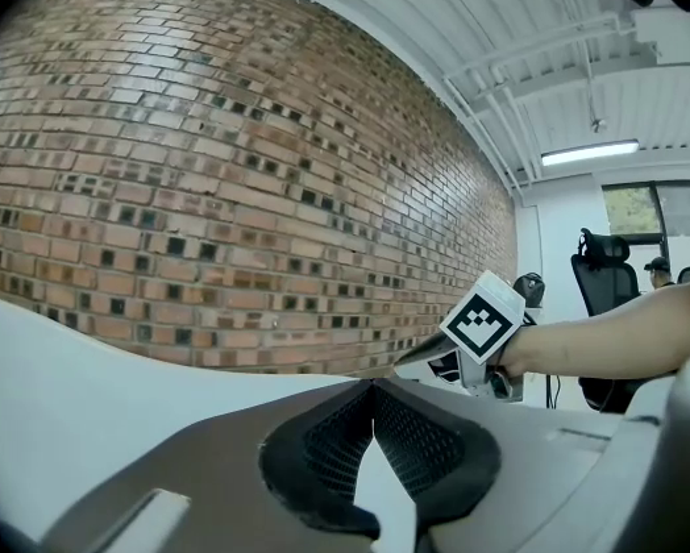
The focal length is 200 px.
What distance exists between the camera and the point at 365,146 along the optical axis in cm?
76.5

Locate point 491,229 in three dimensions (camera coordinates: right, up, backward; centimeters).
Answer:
(142.1, 45.8, -161.1)

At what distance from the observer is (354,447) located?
0.273 feet

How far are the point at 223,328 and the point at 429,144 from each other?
1.41m

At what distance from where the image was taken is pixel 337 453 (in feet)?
0.23

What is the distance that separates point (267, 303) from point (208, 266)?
197 millimetres

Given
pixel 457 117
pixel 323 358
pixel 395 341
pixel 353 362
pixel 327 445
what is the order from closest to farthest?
1. pixel 327 445
2. pixel 323 358
3. pixel 353 362
4. pixel 395 341
5. pixel 457 117

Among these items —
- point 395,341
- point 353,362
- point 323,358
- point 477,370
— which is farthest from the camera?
point 395,341

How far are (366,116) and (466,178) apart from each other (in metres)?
1.04

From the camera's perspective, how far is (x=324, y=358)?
68.3 cm

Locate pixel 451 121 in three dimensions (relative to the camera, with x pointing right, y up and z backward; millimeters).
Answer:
(843, 1277, -1240)

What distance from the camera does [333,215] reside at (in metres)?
0.70

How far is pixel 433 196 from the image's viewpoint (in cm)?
104.0

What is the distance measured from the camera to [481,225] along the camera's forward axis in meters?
1.44

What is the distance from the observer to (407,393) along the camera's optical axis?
86mm

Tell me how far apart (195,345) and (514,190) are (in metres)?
3.86

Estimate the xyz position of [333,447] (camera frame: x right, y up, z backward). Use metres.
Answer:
(-0.006, -0.073, -0.070)

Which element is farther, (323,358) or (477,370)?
(323,358)

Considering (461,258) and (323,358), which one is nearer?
(323,358)

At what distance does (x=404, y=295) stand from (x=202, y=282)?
79.4 centimetres

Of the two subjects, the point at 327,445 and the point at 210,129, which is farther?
the point at 210,129

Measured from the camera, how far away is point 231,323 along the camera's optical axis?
0.52m

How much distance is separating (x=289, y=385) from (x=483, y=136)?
8.808ft
